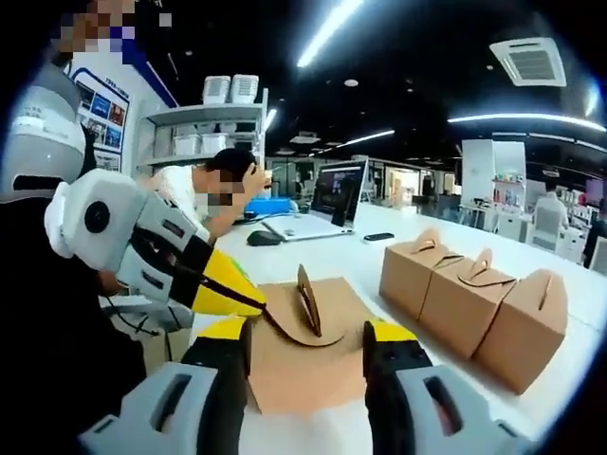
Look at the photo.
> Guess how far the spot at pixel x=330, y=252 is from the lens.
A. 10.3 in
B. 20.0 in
B
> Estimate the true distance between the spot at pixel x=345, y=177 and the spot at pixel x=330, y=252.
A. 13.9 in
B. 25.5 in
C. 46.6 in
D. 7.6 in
A
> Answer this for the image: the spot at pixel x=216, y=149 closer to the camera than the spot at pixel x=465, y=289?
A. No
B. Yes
A
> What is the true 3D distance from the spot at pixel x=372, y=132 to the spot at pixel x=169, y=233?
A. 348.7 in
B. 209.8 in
B
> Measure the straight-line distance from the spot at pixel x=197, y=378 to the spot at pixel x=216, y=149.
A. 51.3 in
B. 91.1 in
B
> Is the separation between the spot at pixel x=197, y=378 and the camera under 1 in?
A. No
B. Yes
A
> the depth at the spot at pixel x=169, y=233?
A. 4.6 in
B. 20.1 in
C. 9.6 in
A
